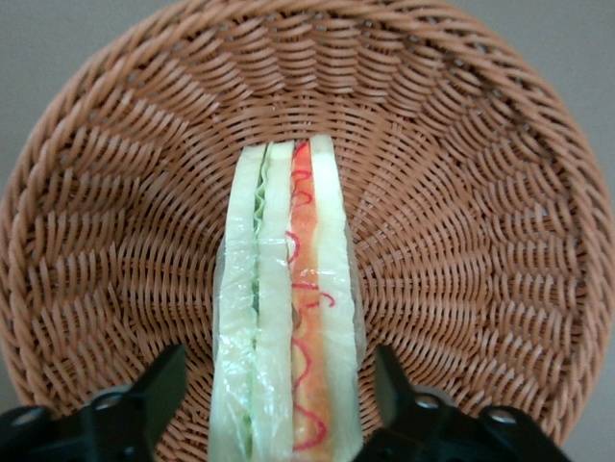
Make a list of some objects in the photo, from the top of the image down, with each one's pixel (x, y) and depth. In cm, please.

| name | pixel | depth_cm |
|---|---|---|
| brown wicker basket | [479, 211] | 21.5 |
| wrapped sandwich | [289, 344] | 12.9 |

